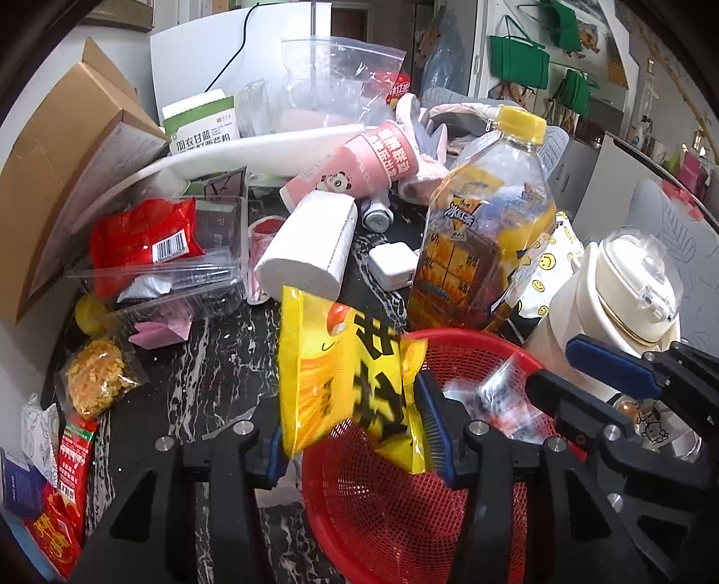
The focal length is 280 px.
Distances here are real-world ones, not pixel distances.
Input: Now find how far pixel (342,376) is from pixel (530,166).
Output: They're about 15.8 centimeters apart.
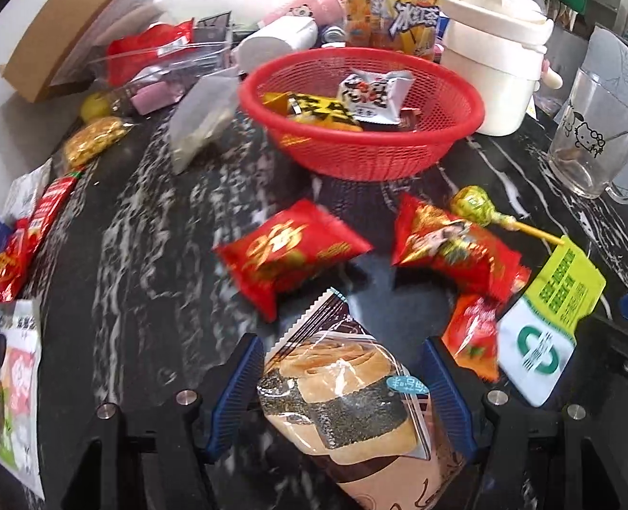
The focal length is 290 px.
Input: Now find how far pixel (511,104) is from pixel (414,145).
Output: They're about 15.6 centimeters apart.
